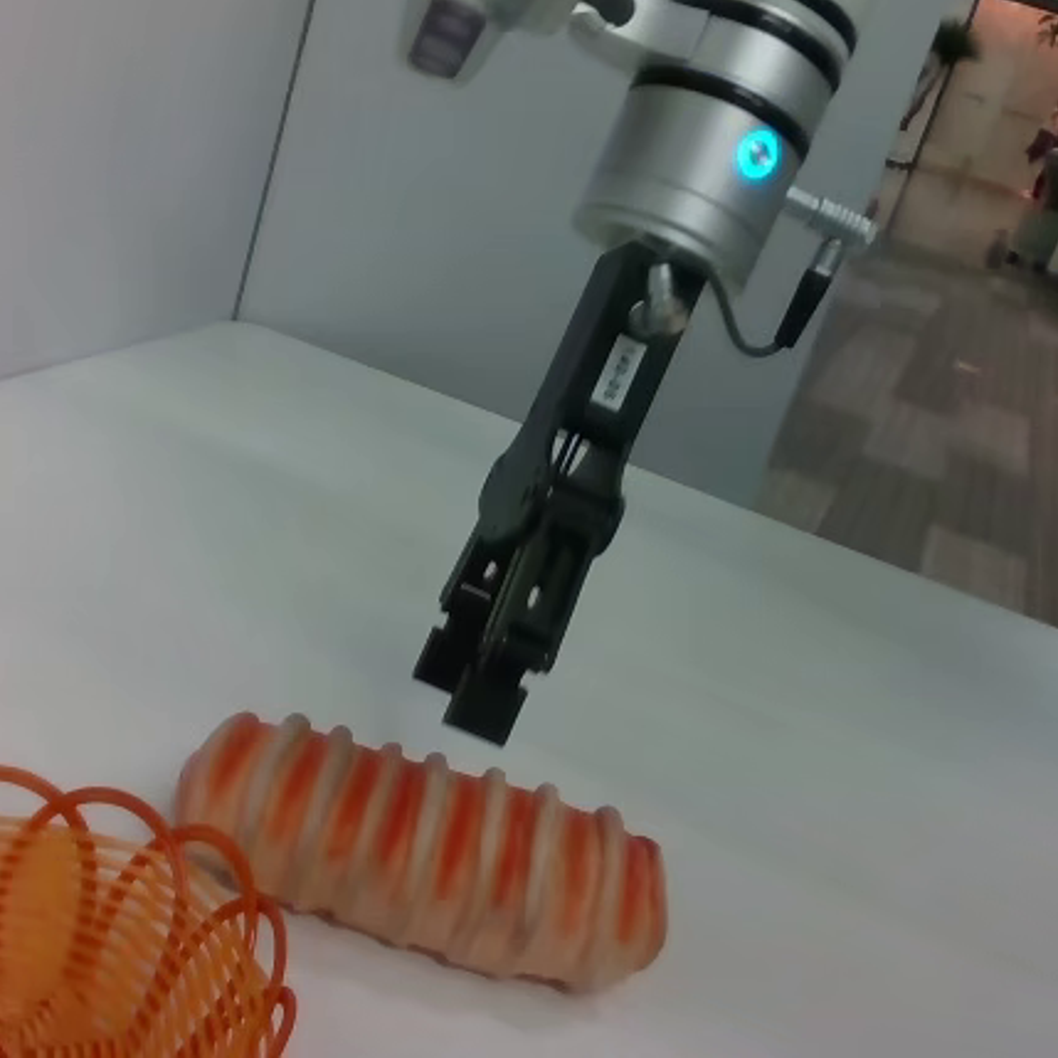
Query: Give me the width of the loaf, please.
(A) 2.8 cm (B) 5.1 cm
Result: (B) 5.1 cm
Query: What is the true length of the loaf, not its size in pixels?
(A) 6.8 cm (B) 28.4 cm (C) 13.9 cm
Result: (C) 13.9 cm
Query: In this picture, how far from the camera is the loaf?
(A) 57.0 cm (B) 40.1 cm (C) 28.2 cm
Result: (B) 40.1 cm
